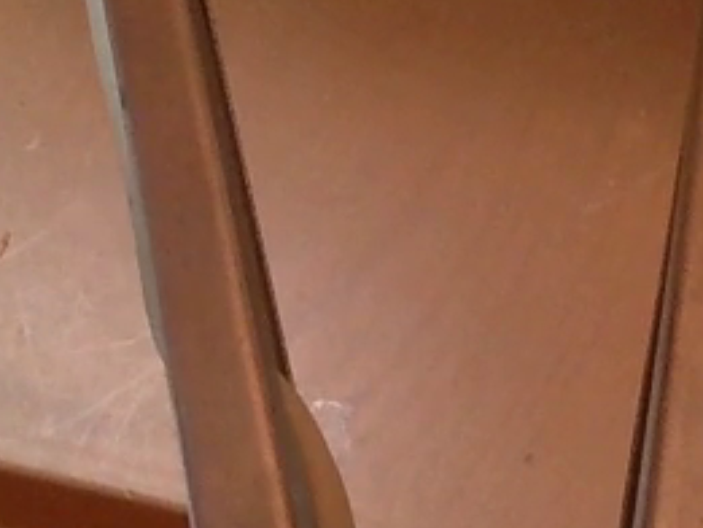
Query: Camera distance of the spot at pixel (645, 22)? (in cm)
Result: That's 18.3 centimetres.
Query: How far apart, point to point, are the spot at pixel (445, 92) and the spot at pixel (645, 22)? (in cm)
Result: About 3.8 centimetres apart.
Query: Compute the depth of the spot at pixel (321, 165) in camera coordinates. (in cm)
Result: Its depth is about 18.8 centimetres.
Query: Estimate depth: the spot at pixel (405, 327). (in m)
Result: The depth is 0.197 metres.
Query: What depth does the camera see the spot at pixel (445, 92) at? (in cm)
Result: 18.5 centimetres.
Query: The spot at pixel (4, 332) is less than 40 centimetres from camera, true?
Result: yes
